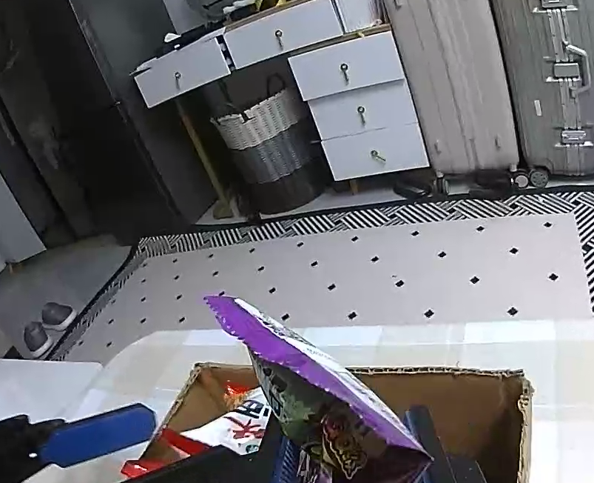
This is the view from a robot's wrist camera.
Not the pixel distance, the real one: how far is the surface at (x=492, y=180) from the purple snack bag at (x=328, y=426)?
a. 3.5 m
b. 1.6 m
Answer: b
depth from camera for the purple snack bag at (x=328, y=426)
A rough figure will do.
Answer: 0.1 m
How far is the surface at (x=552, y=135) from me, looking through this camera?
a. 1.3 m
b. 0.1 m
c. 0.6 m
d. 0.3 m
Answer: a
How much distance lies between the surface at (x=127, y=160) and the surface at (x=447, y=274), point to point?
a. 1.4 m
b. 2.3 m
Answer: a
